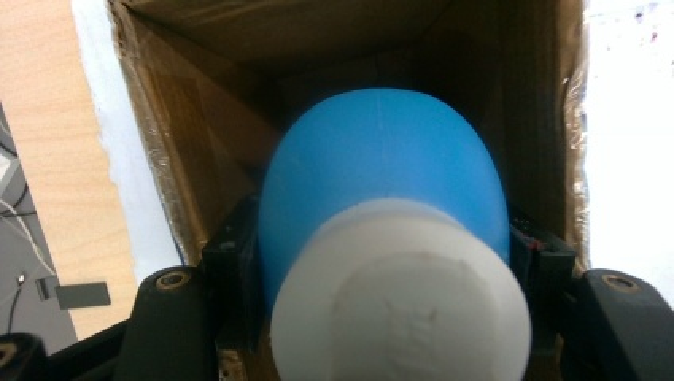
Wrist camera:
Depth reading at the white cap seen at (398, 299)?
5.3cm or so.
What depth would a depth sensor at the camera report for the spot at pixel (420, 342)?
Depth: 5.3cm.
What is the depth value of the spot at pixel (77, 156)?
The camera is 27.3cm from the spot at pixel (77, 156).
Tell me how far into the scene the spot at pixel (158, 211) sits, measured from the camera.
26.7cm.
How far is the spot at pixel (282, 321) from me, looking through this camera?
It's 5.6cm away.
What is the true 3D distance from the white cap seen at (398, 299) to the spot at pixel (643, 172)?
~27.3cm
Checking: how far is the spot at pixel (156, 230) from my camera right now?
Looks like 27.0cm.
